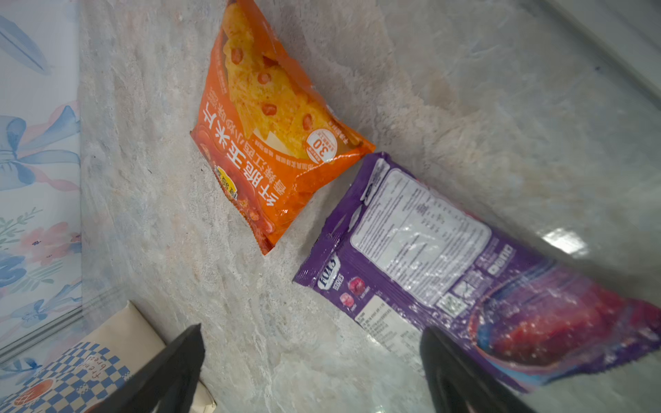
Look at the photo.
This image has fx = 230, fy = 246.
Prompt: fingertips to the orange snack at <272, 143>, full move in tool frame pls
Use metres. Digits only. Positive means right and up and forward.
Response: (-0.03, 0.06, 0.09)

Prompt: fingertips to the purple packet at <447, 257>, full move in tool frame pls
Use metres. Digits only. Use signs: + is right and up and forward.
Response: (0.07, 0.01, 0.04)

